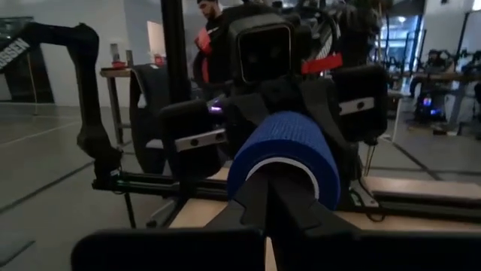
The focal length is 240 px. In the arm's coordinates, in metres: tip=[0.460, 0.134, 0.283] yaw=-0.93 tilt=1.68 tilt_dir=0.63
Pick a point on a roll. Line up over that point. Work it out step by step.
Roll: pixel (289, 147)
Going straight down, the gripper lands at: (265, 178)
Error right in the picture: about 0.009 m
Error up in the picture: about -0.005 m, after correcting for the viewing angle (in raw pixels, the point is above the landing spot)
Picture right, in the arm's axes = (cos(yaw), sin(yaw)) = (cos(-0.93), sin(-0.93)) = (0.598, -0.802)
Picture up, in the arm's axes = (-sin(yaw), cos(yaw)) = (0.802, 0.598)
Move = error right * picture right + error up * picture up = 0.009 * (0.598, -0.802) + (-0.005) * (0.802, 0.598) = (0.001, -0.010) m
Goal = tip + move = (0.460, 0.134) + (0.001, -0.010) = (0.461, 0.124) m
Distance to move = sqrt(0.001^2 + (-0.010)^2) = 0.010 m
Lined up already (within 0.02 m)? 0.010 < 0.02, so yes
